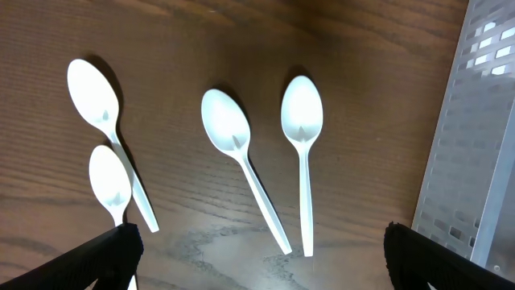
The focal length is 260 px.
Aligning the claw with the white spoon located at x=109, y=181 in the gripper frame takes 14 cm to the left and 6 cm down.
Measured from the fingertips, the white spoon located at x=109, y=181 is 20 cm away.
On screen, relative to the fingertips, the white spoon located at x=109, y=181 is higher.
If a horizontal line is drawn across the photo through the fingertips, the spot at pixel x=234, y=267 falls below it.
